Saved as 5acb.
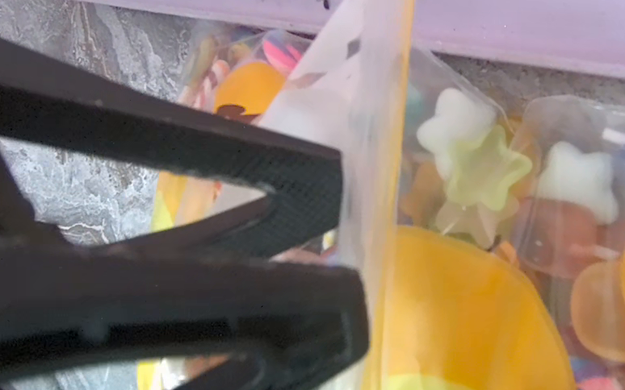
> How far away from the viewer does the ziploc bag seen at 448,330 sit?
11.9cm
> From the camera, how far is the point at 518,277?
11.2cm
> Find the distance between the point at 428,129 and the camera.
14.5cm
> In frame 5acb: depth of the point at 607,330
11.3cm
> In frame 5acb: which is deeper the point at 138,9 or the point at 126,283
the point at 138,9
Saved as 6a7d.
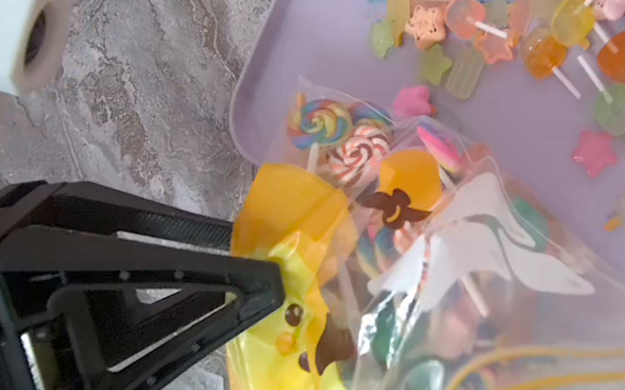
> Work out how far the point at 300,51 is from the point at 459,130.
12.2cm
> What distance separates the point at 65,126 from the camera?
49.2cm
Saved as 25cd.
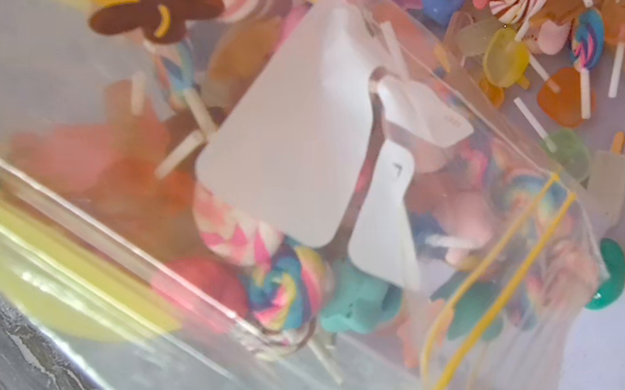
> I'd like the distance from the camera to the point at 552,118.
20.8cm
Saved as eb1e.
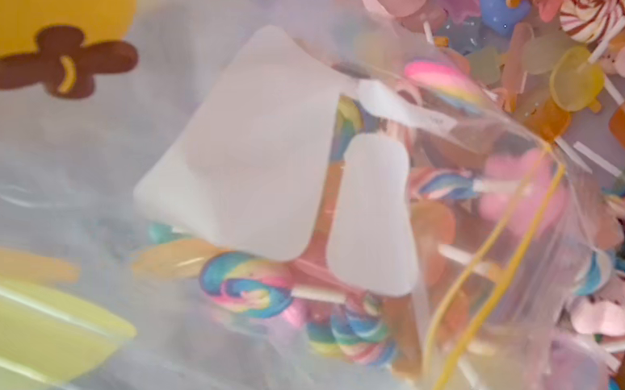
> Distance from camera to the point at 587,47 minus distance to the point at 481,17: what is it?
-3.5cm
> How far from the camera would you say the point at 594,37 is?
17.7cm
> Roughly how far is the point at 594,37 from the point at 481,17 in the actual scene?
5.4cm
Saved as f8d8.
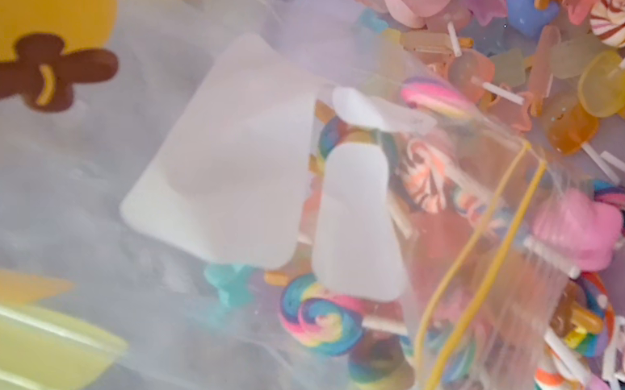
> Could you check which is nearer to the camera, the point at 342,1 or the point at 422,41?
the point at 422,41
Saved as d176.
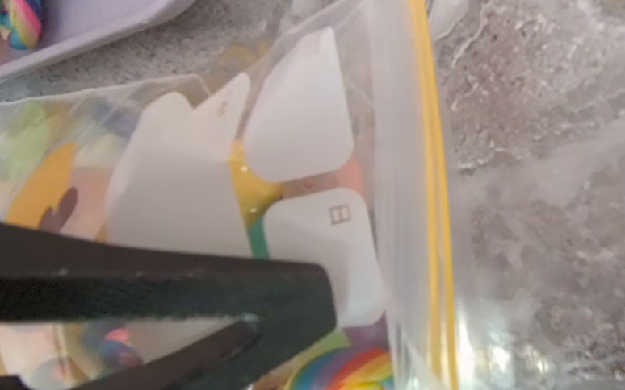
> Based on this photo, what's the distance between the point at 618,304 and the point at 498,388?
3.4cm
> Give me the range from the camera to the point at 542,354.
11.3cm
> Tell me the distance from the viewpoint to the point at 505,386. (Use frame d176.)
12.0cm
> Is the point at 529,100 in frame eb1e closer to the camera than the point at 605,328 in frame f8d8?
nope
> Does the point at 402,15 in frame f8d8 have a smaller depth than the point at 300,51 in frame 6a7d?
yep
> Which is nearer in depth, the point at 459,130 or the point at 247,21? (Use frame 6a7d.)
the point at 459,130
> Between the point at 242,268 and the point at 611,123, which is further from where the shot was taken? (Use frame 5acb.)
the point at 611,123
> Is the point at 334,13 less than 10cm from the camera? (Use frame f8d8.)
nope
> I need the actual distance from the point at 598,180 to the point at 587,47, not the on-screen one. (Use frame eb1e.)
4.8cm
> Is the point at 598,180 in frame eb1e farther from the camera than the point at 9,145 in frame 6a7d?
nope
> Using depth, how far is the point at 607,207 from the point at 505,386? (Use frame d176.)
4.6cm
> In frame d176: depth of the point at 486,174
11.4cm
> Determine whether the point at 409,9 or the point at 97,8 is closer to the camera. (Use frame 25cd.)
the point at 97,8
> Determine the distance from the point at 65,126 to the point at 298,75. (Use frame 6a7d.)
23.1cm
